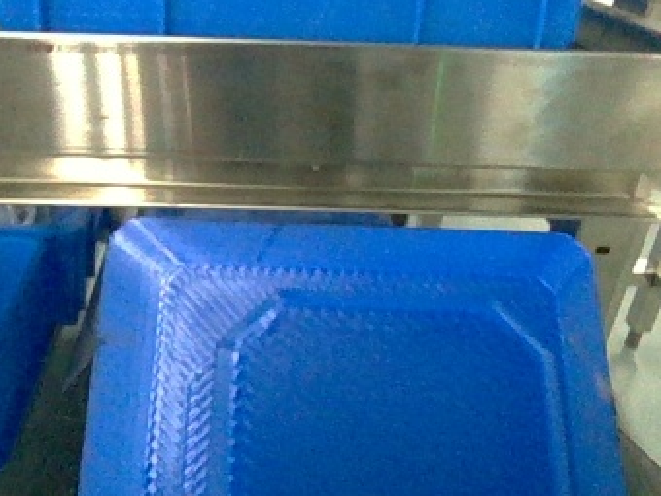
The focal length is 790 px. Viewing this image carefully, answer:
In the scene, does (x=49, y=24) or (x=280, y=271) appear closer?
(x=280, y=271)

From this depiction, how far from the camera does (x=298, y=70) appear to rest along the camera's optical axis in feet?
1.336

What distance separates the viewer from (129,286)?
6.6 centimetres

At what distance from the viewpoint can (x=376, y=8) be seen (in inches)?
16.52

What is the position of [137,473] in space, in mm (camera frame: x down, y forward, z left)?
(19, 68, 17)

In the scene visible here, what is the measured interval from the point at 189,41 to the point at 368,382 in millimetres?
358

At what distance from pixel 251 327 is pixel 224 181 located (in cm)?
38.2

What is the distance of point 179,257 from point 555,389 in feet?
0.127

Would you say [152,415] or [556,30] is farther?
[556,30]

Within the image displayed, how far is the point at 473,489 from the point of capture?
6.5 cm

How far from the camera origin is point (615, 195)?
0.476 m

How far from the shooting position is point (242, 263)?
0.066 meters

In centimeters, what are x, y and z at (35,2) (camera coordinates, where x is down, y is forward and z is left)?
(-12.9, 39.4, 15.5)

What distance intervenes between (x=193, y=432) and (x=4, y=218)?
1115 mm

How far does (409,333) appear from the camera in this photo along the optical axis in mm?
65

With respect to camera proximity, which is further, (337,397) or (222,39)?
(222,39)

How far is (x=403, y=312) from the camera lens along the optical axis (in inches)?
2.58

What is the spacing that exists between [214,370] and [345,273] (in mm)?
13

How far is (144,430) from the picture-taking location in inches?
2.70

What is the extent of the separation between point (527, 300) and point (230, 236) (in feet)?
0.084

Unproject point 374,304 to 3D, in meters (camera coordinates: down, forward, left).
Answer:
(0.005, 0.066, -0.003)
